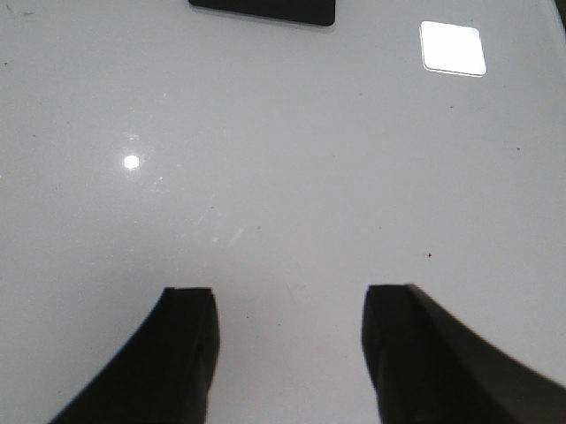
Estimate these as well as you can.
Q: Quick one: the surface at (507,141) nearer the lens than the surface at (323,287)?
A: Nope
Q: how far is it the surface at (323,287) to the surface at (502,144)
A: Around 9.7 inches
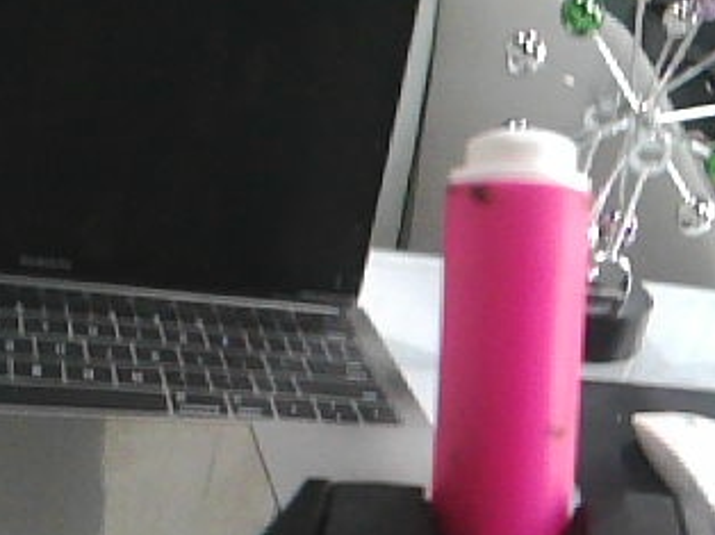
Q: Quick one: the surface at (420,454) nearer the lens than the surface at (388,274)?
A: Yep
Q: how far is it the surface at (420,454) to the surface at (10,429)
A: Around 6.3 inches
